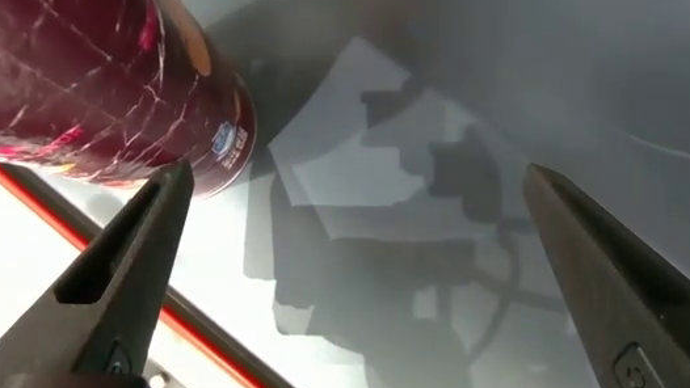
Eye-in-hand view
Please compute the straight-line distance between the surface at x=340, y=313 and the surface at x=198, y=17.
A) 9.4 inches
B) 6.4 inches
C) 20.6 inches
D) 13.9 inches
B
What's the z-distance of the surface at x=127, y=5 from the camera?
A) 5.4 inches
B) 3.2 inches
B
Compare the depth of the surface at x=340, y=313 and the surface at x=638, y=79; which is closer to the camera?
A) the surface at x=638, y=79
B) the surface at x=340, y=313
B
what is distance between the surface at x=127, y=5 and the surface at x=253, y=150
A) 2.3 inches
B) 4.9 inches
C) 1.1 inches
B
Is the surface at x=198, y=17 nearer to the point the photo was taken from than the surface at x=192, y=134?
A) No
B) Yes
A
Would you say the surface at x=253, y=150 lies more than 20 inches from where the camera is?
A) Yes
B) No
B
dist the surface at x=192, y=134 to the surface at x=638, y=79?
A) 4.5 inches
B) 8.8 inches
B
